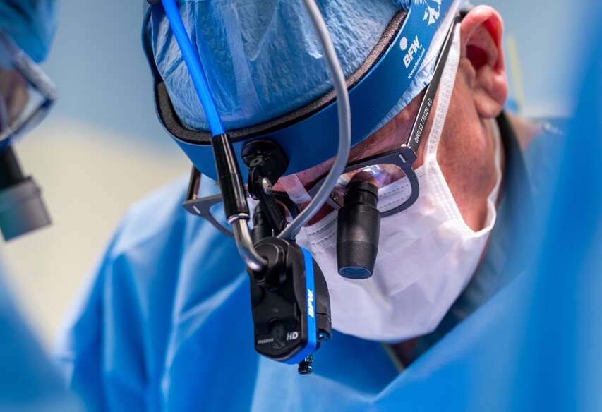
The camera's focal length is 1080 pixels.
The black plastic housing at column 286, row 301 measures 3.5 centimetres across.
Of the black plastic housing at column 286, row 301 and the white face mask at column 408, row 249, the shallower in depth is the black plastic housing.
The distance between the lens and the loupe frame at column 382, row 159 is 56.5 centimetres.
